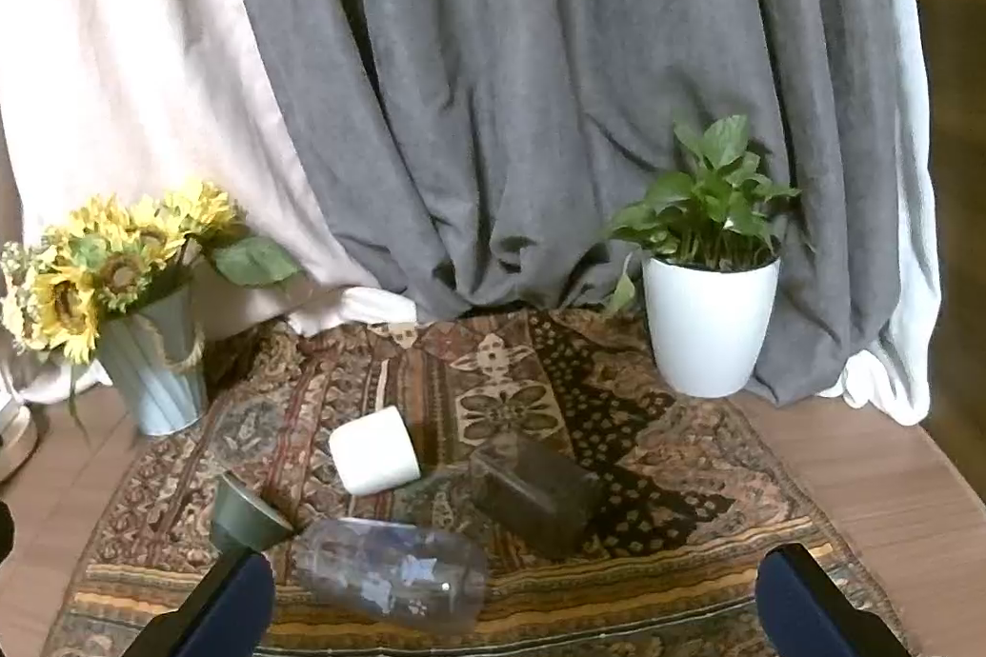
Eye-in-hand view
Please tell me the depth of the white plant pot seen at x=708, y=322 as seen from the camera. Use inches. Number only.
20.9
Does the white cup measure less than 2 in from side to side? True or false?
false
